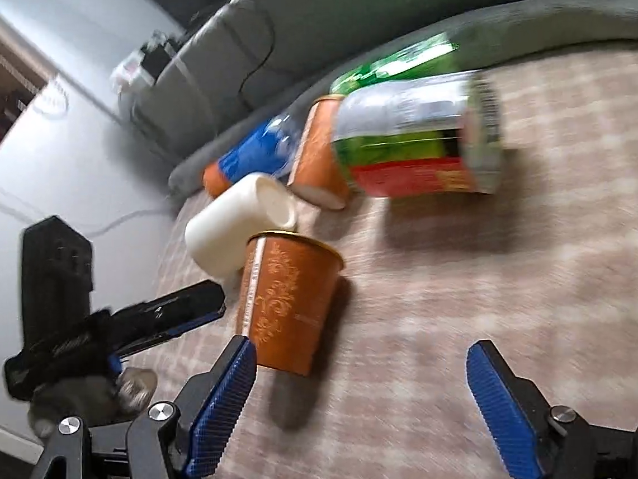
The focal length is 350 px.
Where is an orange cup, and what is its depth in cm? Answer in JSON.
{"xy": [289, 277], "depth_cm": 20.8}
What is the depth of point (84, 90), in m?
0.450
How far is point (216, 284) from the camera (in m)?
0.177
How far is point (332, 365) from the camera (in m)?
0.219
